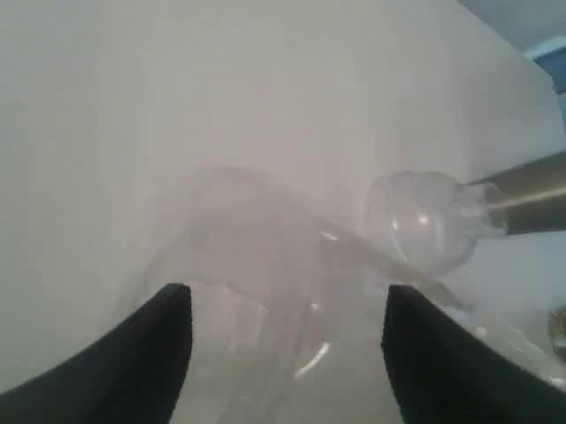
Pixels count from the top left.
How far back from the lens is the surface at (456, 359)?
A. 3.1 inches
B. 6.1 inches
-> A
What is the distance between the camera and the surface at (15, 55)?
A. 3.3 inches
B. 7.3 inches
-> B
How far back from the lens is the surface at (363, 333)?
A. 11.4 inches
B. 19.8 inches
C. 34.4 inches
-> A
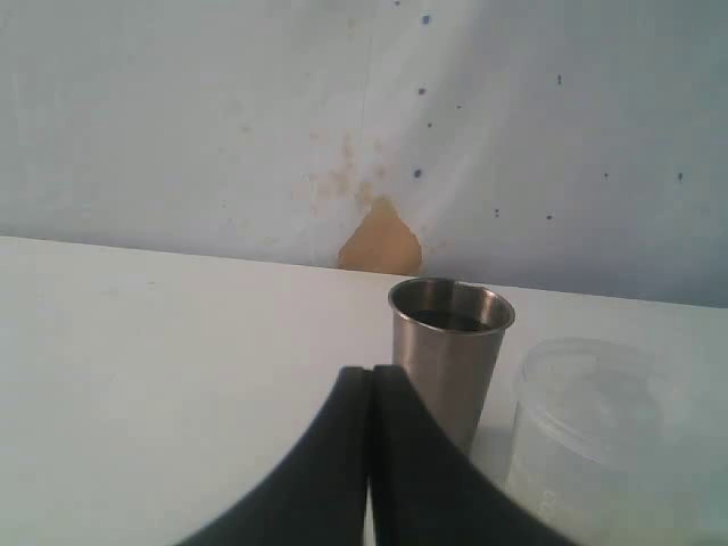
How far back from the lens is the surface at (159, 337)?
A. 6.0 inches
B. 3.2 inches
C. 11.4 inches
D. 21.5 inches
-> D
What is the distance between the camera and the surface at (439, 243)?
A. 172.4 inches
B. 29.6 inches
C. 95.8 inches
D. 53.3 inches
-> B
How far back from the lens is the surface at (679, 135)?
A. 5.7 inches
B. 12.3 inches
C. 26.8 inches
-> C
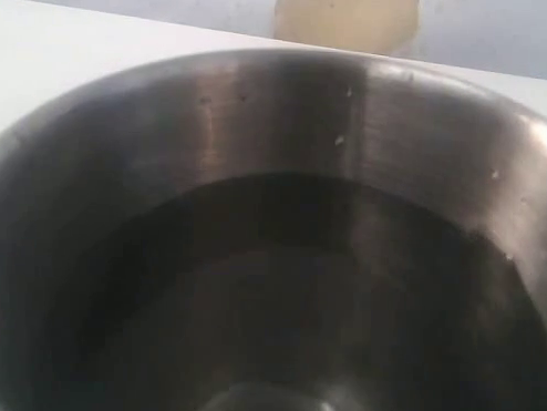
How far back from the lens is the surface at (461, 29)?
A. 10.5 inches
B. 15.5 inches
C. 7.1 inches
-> B
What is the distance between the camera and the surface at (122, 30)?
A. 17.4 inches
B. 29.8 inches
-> A
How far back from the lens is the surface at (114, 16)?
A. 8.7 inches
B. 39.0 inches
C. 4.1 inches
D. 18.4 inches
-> D
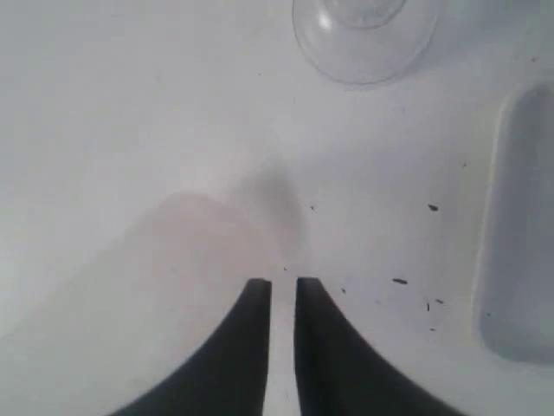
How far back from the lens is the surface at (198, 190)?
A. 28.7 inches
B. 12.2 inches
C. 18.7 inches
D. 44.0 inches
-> B
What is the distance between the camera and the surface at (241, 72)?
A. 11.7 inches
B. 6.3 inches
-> A
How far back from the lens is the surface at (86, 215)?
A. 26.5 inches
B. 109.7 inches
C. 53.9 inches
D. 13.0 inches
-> D
